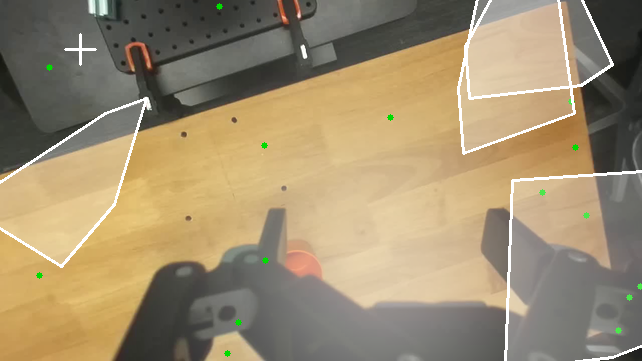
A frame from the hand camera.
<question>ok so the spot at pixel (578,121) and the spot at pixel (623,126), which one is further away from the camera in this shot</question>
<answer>the spot at pixel (623,126)</answer>
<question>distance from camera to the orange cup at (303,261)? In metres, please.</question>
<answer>roughly 0.600 m</answer>
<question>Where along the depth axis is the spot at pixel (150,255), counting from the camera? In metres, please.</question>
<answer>roughly 0.597 m</answer>
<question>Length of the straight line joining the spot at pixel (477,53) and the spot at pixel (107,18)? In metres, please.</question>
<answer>roughly 0.558 m</answer>
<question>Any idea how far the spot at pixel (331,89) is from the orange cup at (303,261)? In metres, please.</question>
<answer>roughly 0.279 m</answer>
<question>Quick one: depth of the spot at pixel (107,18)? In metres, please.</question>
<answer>roughly 0.530 m</answer>
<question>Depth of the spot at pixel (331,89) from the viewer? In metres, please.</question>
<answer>roughly 0.577 m</answer>
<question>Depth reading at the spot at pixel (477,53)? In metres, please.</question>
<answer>roughly 0.584 m</answer>
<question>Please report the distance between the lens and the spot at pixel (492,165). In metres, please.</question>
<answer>roughly 0.613 m</answer>
